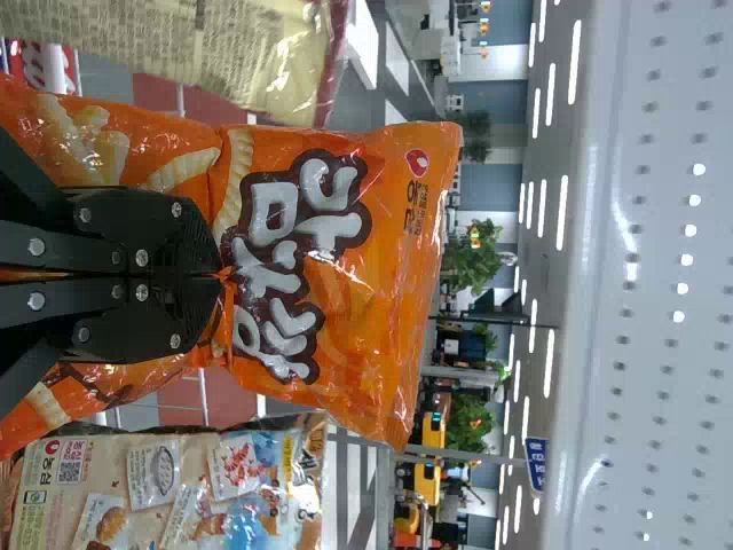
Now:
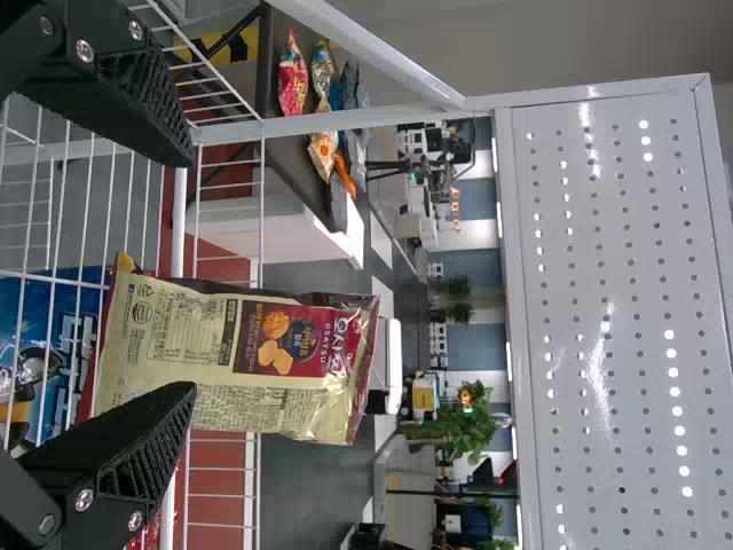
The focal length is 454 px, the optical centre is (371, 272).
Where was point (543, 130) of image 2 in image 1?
out of view
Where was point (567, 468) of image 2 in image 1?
[661, 139]
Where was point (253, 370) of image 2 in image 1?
out of view
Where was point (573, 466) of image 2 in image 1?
[672, 137]
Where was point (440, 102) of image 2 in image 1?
out of view
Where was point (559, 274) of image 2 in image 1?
out of view
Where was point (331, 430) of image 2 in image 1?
[289, 94]
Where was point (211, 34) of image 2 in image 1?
out of view
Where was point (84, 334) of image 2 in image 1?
out of view
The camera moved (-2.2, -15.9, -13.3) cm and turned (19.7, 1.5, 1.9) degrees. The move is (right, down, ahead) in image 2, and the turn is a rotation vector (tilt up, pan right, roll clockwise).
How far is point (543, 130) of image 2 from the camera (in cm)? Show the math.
Match in image 1: out of view, so can't triangulate
Depth by eye ≈ 42.9 cm
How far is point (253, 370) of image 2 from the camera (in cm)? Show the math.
Match in image 1: out of view, so can't triangulate
Depth by eye ≈ 38.1 cm
